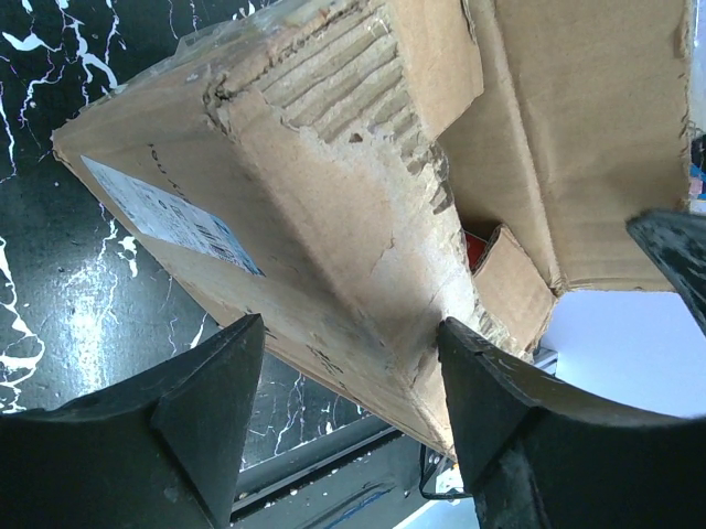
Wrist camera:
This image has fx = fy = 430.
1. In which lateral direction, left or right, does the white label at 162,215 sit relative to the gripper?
Left.
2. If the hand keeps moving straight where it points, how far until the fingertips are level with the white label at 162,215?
4.4 cm.
